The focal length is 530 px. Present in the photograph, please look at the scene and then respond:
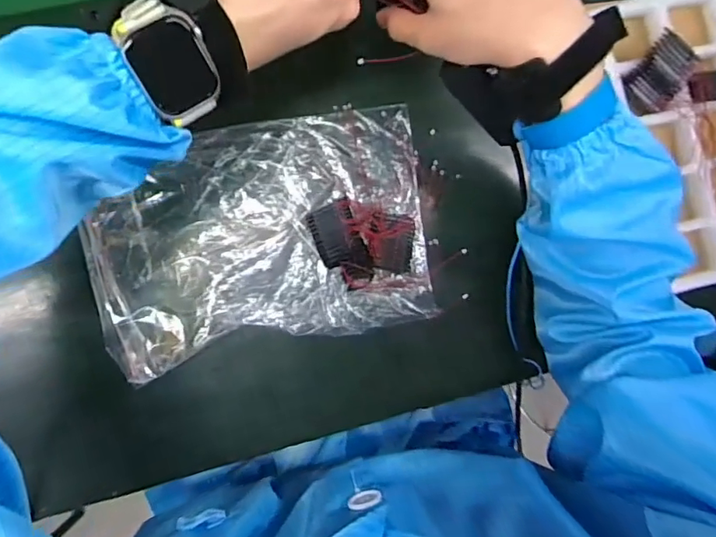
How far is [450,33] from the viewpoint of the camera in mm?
326

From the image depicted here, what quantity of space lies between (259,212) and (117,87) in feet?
0.61

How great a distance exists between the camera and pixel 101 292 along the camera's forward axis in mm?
413

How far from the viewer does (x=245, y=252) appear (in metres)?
0.43

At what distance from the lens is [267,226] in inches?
17.25

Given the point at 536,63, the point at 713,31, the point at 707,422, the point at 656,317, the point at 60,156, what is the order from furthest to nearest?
the point at 713,31 > the point at 656,317 > the point at 707,422 > the point at 536,63 > the point at 60,156

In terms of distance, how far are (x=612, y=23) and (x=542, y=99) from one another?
6.0 cm

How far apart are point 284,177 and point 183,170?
3.20 inches

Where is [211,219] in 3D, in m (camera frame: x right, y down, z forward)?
(-0.119, -0.040, 0.429)

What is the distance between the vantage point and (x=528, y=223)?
390 mm

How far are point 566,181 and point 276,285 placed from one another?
0.773 feet

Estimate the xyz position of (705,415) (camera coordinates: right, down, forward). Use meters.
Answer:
(0.218, 0.093, 0.331)

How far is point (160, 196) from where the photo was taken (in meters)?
0.42

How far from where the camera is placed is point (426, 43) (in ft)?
1.12

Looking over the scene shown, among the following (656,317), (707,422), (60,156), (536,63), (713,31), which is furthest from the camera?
(713,31)

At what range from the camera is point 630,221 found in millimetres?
338

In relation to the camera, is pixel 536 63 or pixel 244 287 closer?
pixel 536 63

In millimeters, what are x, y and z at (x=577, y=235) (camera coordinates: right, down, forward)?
(142, -21, 339)

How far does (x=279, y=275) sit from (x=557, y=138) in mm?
236

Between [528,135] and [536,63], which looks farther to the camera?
[528,135]

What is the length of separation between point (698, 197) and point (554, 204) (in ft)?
0.71

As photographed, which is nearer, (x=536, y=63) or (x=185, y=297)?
(x=536, y=63)

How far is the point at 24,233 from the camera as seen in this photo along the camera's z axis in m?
0.25
